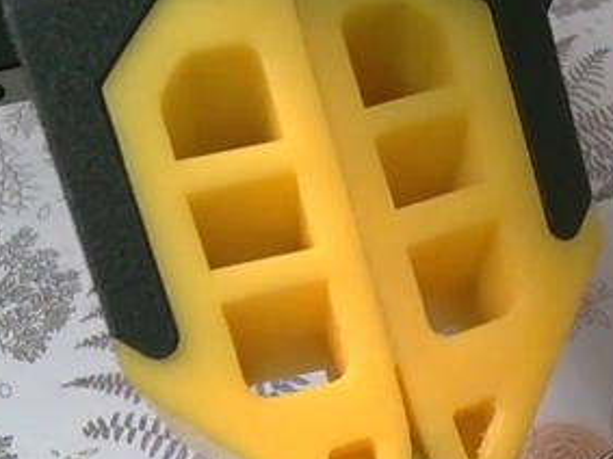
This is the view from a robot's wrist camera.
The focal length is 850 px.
The depth of the point at x=460, y=195 is 9 cm.
The point at x=536, y=232 sits 9 cm from the camera.
The Euclidean distance from the point at x=206, y=308 to the point at x=302, y=299 measures 1 cm.
The estimated depth of the point at x=215, y=427 from the camera is 8 cm.
The point at x=37, y=247 appears at a camera distance of 39 cm.
The distance between the camera and the point at x=206, y=308 comes out to 8 cm.
The depth of the point at x=302, y=299 is 9 cm.
